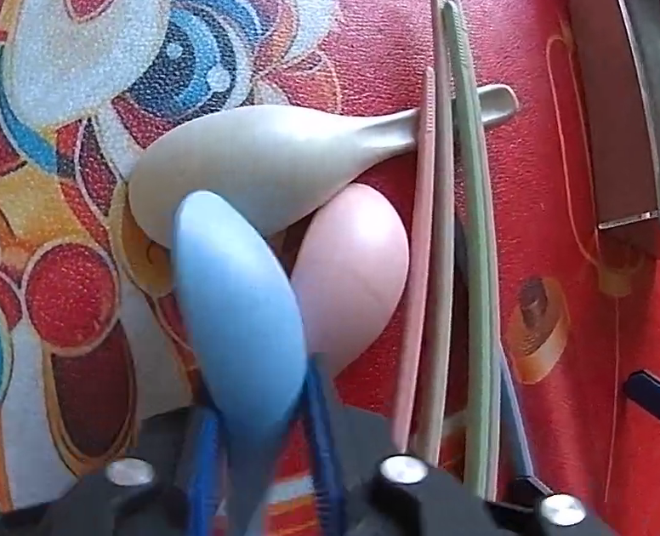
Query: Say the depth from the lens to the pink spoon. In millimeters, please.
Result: 145
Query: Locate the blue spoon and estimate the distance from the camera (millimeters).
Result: (x=239, y=295), 106 millimetres
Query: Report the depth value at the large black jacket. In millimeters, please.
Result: can't see any large black jacket
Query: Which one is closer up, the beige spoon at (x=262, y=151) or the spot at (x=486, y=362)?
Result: beige spoon at (x=262, y=151)
